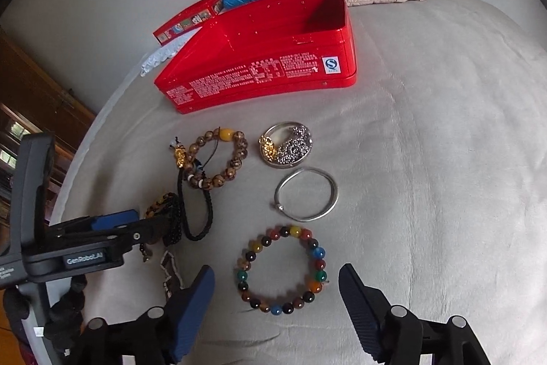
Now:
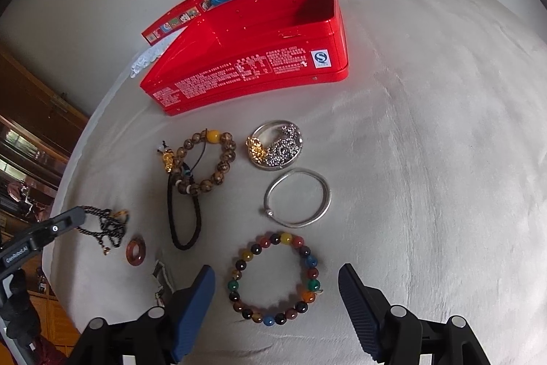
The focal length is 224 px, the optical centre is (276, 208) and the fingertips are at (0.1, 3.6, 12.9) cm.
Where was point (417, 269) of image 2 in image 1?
[419, 262]
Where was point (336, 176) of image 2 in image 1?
[343, 174]
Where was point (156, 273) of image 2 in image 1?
[164, 263]
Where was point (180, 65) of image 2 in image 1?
[194, 65]
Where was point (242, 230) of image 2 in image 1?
[252, 223]
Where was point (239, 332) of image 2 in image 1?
[247, 322]
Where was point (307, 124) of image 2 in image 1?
[317, 126]
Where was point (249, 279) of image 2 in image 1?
[258, 269]
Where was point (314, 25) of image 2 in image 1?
[326, 33]
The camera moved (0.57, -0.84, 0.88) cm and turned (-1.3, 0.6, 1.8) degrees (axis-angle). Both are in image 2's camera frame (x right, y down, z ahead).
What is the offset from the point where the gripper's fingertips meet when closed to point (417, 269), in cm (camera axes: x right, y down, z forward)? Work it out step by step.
Match in image 1: (419, 262)
Lens distortion: too large to triangulate
Depth: about 11.5 cm
Right of the camera: about 8.7 cm
Down from the camera: about 3.7 cm
Offset = (right, down, depth) - fingertips = (8.7, 3.7, 11.5) - (0.1, 3.6, 12.9) = (8.6, 0.1, -1.4) cm
Would closing now pinch that exact spot? no
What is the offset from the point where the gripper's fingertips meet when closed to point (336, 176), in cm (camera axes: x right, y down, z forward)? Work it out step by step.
Match in image 1: (343, 174)
Lens distortion: small
Without the rotation = (343, 174) rotated by (1.3, -0.6, -1.8) degrees = (340, 167)
Disparity in y = 167 - 176 = -9 px, too small to triangulate
Depth: about 15.5 cm
Right of the camera: about 4.3 cm
Down from the camera: about -2.3 cm
Offset = (right, down, depth) - fingertips = (4.3, -2.3, 15.5) - (0.1, 3.6, 12.9) = (4.2, -5.9, 2.6) cm
Would closing now pinch that exact spot? no
